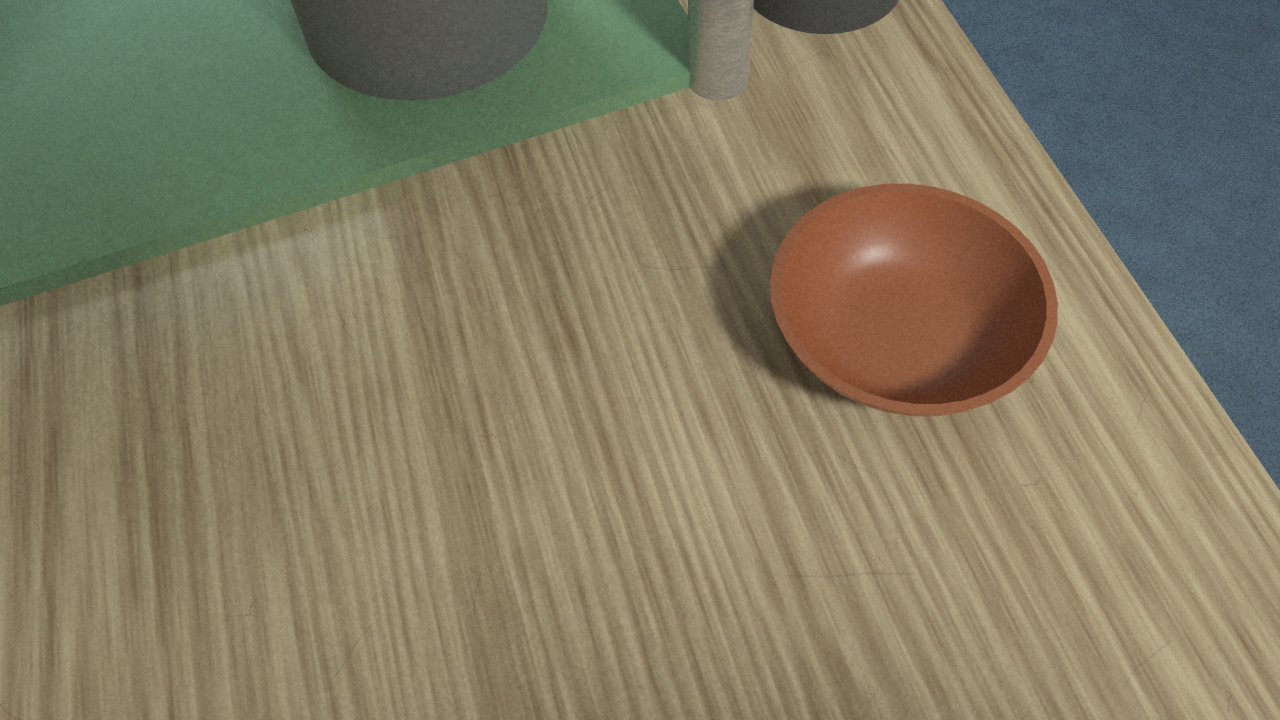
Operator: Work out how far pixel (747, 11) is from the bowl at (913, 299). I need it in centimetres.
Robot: 10.6 centimetres.
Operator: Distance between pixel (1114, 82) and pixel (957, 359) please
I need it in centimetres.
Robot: 149.2 centimetres.
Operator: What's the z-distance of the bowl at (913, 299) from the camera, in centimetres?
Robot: 32.6 centimetres.
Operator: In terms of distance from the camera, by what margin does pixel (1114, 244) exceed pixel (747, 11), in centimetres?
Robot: 111.3 centimetres.
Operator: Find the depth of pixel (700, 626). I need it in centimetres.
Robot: 28.0 centimetres.
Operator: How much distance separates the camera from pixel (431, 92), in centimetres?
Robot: 36.9 centimetres.
